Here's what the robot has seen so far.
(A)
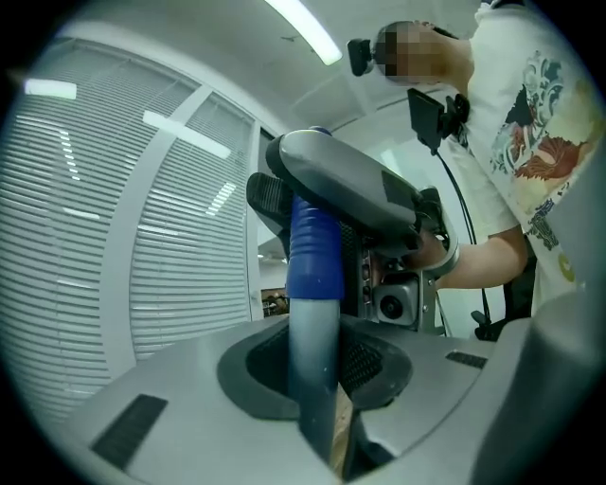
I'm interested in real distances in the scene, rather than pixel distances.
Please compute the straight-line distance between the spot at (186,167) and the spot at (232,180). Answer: 0.232 m
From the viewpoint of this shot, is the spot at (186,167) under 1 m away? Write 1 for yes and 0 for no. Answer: 1
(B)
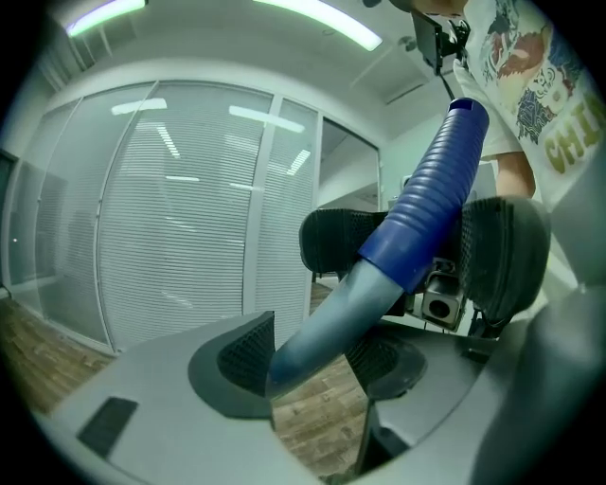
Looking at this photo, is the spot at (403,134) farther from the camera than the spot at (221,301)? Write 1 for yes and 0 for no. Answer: 1
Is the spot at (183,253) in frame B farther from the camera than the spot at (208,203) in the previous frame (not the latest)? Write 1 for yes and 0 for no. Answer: 1
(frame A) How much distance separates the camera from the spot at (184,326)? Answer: 0.323 m
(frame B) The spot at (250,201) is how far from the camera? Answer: 1.025 m
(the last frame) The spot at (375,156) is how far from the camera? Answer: 1.790 m
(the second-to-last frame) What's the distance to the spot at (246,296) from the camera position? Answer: 0.540 m
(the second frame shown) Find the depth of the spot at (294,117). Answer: 1.167 m
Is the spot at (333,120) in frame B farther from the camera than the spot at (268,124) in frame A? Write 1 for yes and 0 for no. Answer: 1
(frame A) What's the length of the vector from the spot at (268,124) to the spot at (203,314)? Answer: 1.489 m
